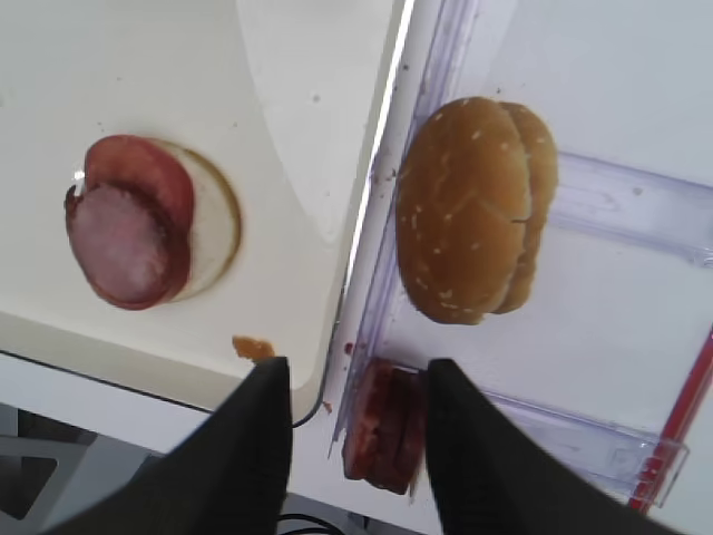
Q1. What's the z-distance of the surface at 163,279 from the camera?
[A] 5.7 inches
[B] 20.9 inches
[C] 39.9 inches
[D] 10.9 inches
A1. D

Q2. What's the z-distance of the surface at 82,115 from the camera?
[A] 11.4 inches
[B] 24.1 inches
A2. A

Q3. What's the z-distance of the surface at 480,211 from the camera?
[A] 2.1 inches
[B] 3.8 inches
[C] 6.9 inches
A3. C

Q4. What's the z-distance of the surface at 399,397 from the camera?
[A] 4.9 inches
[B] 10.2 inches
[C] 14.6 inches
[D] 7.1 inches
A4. B

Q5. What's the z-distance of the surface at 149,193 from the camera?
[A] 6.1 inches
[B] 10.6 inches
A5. B

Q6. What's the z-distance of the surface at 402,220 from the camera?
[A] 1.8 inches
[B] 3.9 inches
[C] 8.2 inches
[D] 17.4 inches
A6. C

